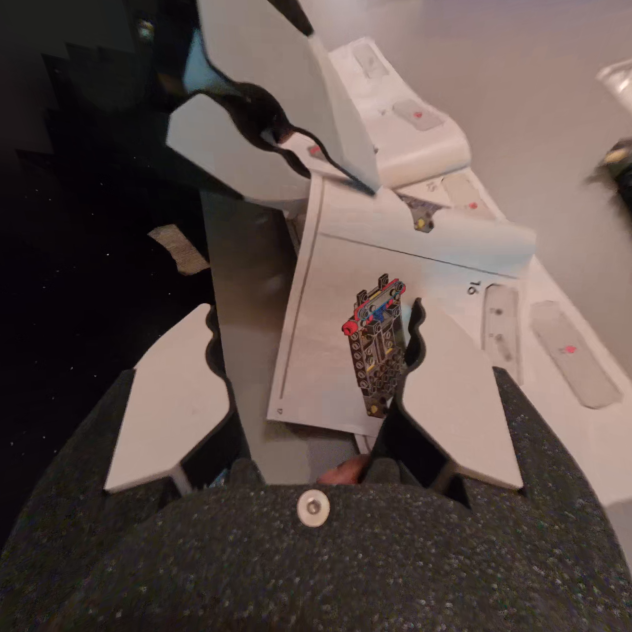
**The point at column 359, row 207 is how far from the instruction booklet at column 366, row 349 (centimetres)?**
approximately 6.7 centimetres

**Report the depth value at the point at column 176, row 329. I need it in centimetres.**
approximately 10.3 centimetres

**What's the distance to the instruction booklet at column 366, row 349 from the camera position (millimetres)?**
approximately 139 millimetres

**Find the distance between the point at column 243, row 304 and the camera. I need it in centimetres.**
approximately 18.5 centimetres

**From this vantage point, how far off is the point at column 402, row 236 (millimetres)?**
approximately 123 millimetres

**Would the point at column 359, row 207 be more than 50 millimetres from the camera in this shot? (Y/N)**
Y

